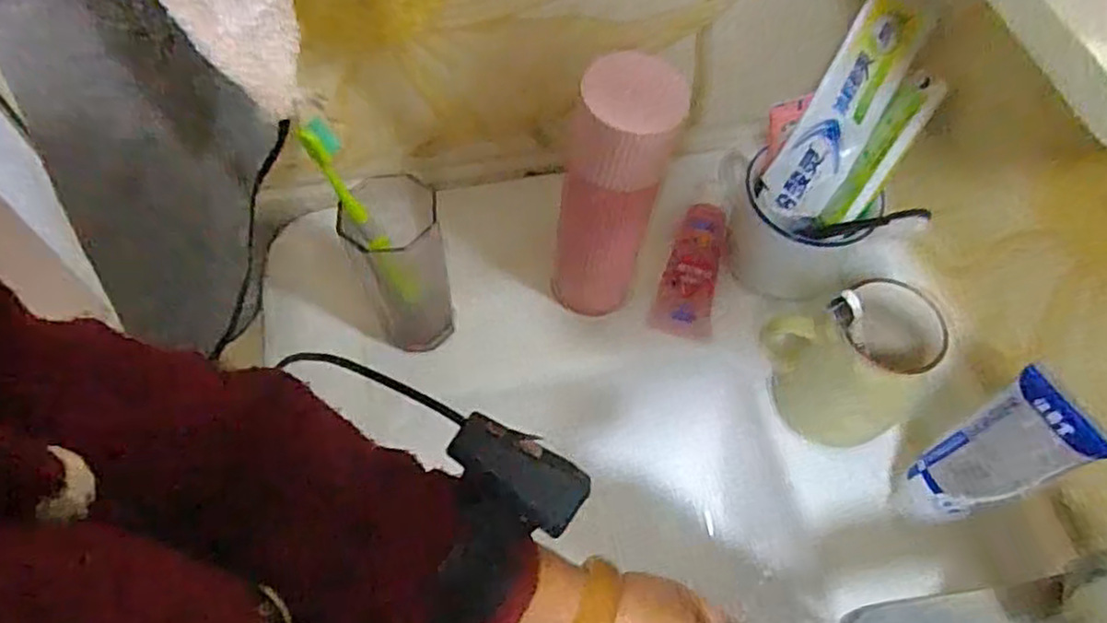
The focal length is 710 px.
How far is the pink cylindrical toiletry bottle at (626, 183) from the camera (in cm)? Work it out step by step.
Edge pixels: (644, 53), (591, 316)
Physical size ≈ 17.5 cm
Apparent size = √((644 − 591)² + (316 − 53)²) = 268 px
Depth = focal length × physical size ÷ apparent size = 710 × 17.5 ÷ 268 = 46.4 cm
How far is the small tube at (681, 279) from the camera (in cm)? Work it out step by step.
Edge pixels: (713, 203), (675, 335)
Physical size ≈ 10.8 cm
Apparent size = √((713 − 675)² + (335 − 203)²) = 137 px
Depth = focal length × physical size ÷ apparent size = 710 × 10.8 ÷ 137 = 56.0 cm
